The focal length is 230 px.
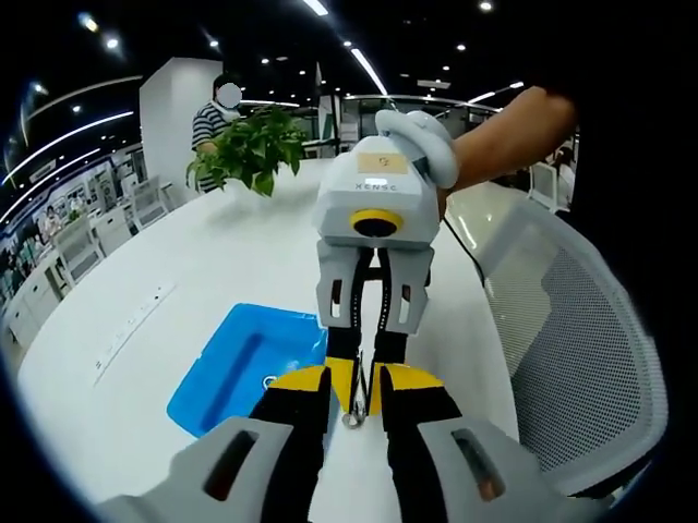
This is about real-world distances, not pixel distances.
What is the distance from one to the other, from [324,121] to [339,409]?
2063mm

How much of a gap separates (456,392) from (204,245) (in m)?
0.619

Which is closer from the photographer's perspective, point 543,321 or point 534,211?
point 543,321

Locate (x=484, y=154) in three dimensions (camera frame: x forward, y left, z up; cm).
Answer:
(19.5, -13.8, 11.5)

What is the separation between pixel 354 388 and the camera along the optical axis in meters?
0.146

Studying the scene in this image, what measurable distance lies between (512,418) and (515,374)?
0.080m

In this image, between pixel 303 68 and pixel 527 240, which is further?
pixel 303 68

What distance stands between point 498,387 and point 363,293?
23.6cm

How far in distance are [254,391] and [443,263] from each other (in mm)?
376

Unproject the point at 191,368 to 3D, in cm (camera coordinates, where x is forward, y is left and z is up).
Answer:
(16.9, 16.1, -10.5)

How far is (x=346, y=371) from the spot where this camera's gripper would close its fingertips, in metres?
0.037

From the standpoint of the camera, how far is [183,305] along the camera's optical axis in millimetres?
322

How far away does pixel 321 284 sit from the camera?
16.6cm

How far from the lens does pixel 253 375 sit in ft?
0.739

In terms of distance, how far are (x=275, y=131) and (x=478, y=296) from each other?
66.3 cm

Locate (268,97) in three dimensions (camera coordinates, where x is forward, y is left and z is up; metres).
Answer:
(4.045, 1.962, 3.831)

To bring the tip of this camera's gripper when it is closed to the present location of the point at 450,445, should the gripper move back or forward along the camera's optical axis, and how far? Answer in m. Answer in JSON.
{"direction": "back", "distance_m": 0.069}

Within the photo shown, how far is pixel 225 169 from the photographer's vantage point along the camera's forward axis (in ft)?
1.779

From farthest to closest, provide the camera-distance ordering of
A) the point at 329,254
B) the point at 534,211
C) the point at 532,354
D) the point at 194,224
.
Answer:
the point at 194,224
the point at 534,211
the point at 532,354
the point at 329,254

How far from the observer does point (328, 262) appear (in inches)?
6.57

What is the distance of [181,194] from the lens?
2.284 m

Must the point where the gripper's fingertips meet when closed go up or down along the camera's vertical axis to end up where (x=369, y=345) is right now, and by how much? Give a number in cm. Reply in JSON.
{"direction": "down", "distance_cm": 4.2}

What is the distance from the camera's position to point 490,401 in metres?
0.184

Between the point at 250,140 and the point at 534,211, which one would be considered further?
the point at 250,140

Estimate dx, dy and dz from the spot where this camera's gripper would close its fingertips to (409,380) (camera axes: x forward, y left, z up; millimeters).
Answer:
(-26, -21, 7)

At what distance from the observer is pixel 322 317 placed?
0.525 ft

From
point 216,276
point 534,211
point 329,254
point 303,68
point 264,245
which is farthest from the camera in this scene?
point 303,68
